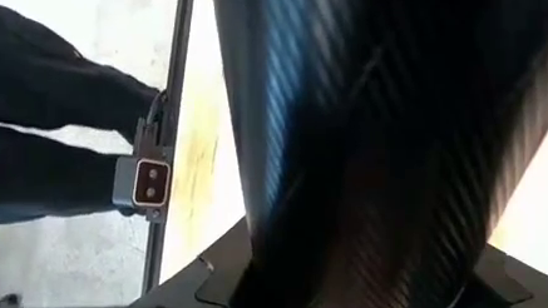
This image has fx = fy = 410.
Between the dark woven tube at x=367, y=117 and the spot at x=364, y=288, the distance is three centimetres.
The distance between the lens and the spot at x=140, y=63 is one hundred fifty-one centimetres.
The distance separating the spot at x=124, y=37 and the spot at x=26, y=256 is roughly eighty-six centimetres.
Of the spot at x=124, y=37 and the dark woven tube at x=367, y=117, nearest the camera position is the dark woven tube at x=367, y=117.
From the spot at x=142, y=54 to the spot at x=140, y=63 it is three centimetres.
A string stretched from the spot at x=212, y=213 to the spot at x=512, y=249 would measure twenty-seven centimetres.
